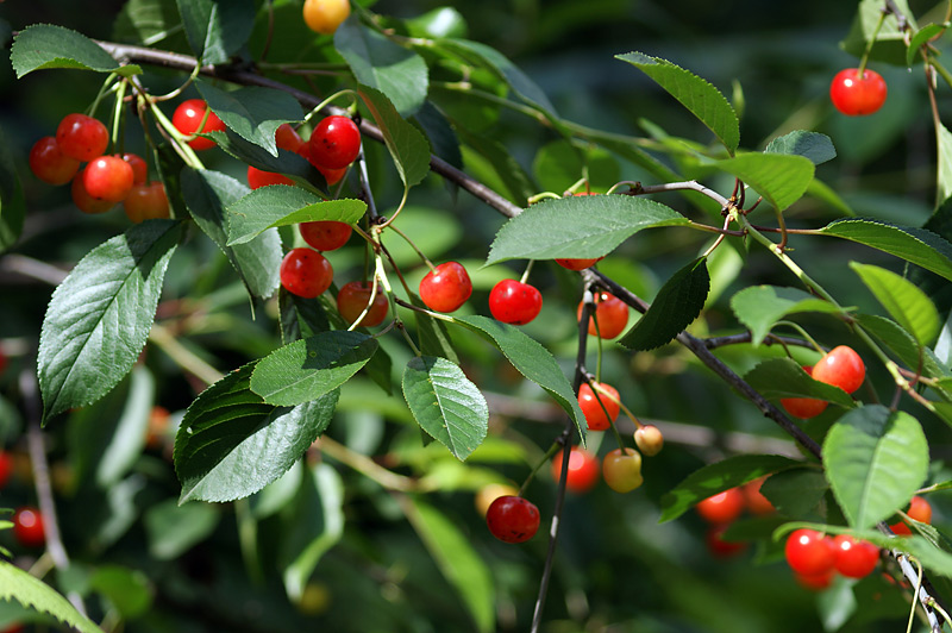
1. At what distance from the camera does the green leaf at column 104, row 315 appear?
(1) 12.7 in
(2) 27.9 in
1
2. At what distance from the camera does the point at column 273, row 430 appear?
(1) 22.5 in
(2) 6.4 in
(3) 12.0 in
3
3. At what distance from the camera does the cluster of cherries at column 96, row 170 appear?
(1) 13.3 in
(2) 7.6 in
1
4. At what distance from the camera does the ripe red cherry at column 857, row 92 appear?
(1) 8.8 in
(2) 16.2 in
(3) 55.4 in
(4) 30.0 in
2
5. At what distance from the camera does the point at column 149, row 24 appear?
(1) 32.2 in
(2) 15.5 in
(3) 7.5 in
2
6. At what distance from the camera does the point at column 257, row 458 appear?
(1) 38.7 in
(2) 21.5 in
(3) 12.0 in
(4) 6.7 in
3
